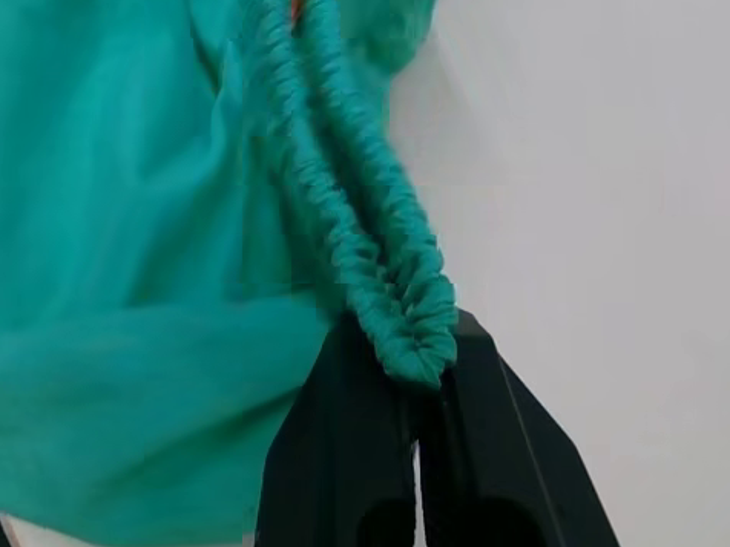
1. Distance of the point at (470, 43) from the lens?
I'd estimate 22.1 centimeters.
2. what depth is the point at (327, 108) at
It's about 8.2 centimeters away.
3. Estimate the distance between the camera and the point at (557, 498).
The depth is 6.3 centimeters.
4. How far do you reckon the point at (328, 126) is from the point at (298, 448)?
It's about 4.3 centimeters.
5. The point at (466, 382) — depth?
About 7.0 centimeters from the camera.
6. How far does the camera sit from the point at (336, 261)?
Estimated at 7.7 centimeters.
